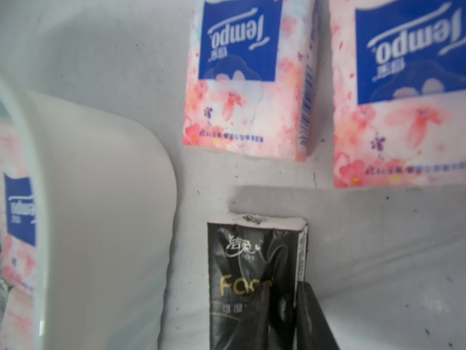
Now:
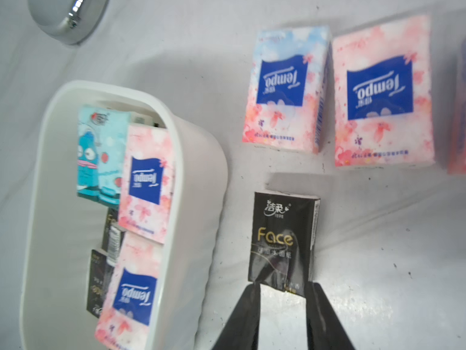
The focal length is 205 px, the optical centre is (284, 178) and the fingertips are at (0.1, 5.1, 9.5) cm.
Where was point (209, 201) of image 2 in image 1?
[149, 231]
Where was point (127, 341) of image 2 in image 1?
out of view
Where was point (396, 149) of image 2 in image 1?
[453, 159]
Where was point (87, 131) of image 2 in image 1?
out of view
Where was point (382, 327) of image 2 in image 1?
out of view
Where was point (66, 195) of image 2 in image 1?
out of view
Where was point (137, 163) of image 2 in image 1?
[11, 185]
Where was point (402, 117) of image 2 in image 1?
out of view
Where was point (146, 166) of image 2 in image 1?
[23, 191]
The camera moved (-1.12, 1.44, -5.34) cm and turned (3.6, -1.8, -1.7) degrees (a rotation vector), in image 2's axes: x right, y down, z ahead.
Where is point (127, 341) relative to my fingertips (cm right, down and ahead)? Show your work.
Match in image 1: out of view, so can't triangulate
Estimated depth ≈ 14.7 cm
Right of the camera ≈ -11.3 cm
Down from the camera ≈ 11.0 cm
From the fingertips = (right, down, depth) − fingertips = (-11.3, 11.0, 14.7) − (0.1, 5.1, 9.5) = (-11.4, 5.9, 5.2) cm
Would the fingertips close on that exact spot? no
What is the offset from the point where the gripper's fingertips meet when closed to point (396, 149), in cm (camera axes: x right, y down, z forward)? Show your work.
Match in image 1: (453, 159)
Lens distortion: small
Without the rotation = (453, 159) rotated by (-3.6, 1.8, 1.7) degrees = (464, 177)
Parallax in x = 464 − 396 = 68 px
Pixels from centre = 464 − 284 = 180 px
Depth = (focal length × move right − pixels from centre × move ahead) ÷ parallax = (205 × (-1.12) − 180 × (-5.34)) ÷ 68 = (-229.6 − (-961.2)) ÷ 68 = 731.6 ÷ 68 = 10.8 cm
Right of the camera ≈ 6.0 cm
Down from the camera ≈ -1.4 cm
From the fingertips = (right, down, depth) − fingertips = (6.0, -1.4, 10.8) − (0.1, 5.1, 9.5) = (5.9, -6.5, 1.3) cm
Would the fingertips close on that exact spot? no
